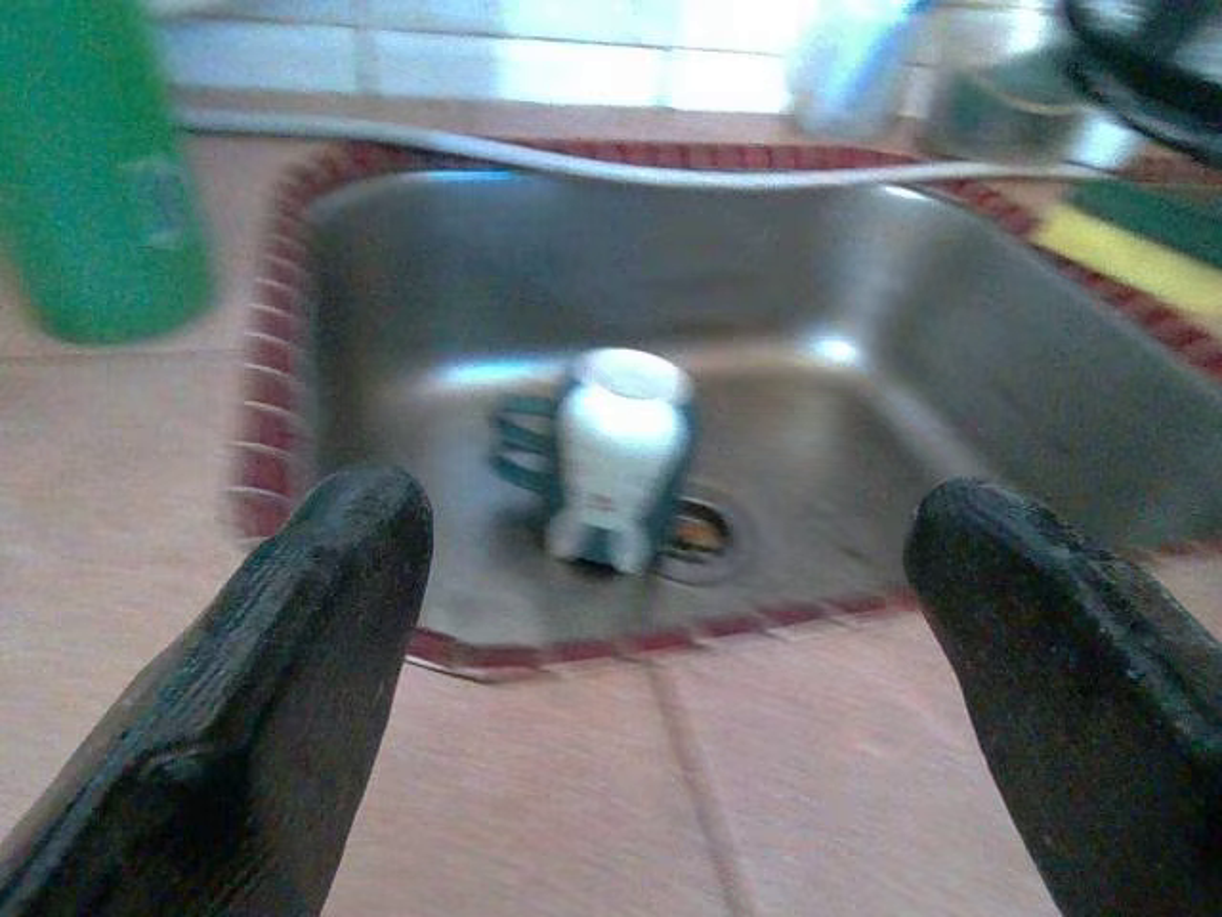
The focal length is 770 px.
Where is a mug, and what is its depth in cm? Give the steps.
Position in the image: (600, 449)
Edges: (564, 559), (610, 348)
Apparent span = √((610 − 564)² + (559 − 348)²) = 216 px
Actual span ≈ 11.4 cm
Distance from the camera = focal length × actual span ÷ apparent span = 770 × 11.4 ÷ 216 = 40.6 cm
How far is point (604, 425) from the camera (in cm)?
36.9
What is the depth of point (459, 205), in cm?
42.2
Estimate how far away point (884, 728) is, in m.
0.178
